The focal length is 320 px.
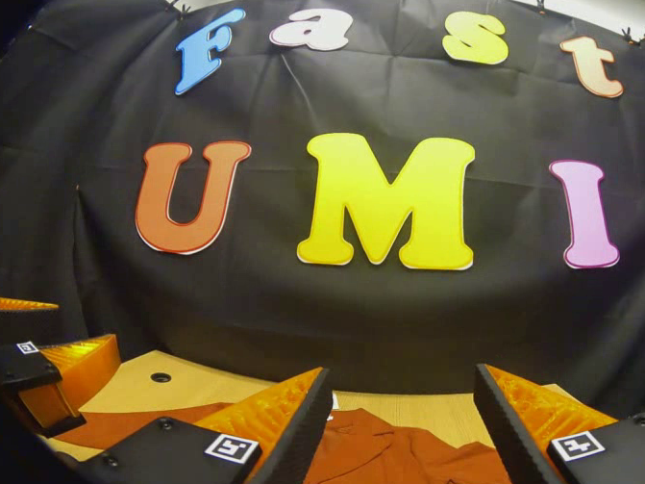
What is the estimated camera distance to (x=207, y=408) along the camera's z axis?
0.53 m

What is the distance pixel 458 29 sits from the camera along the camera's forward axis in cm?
64.2

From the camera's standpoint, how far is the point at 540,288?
1.734 ft

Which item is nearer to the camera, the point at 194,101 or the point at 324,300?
the point at 324,300

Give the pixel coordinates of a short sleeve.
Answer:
(475, 472)

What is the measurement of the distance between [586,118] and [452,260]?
62.4 centimetres

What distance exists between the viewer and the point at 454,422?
47.8cm

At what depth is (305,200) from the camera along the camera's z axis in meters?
0.65

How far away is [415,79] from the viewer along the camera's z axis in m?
0.65

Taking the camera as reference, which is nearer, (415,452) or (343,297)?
(415,452)

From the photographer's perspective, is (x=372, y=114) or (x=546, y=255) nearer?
(x=546, y=255)

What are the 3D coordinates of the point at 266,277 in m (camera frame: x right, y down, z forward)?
(-0.121, 0.084, 0.646)

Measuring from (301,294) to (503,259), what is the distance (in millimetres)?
427

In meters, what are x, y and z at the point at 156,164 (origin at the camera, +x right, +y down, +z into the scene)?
(-0.460, -0.221, 0.716)

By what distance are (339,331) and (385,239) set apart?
24.0 cm

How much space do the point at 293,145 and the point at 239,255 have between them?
0.29 metres

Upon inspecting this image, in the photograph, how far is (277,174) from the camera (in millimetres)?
663

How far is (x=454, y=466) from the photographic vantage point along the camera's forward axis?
12.58 inches
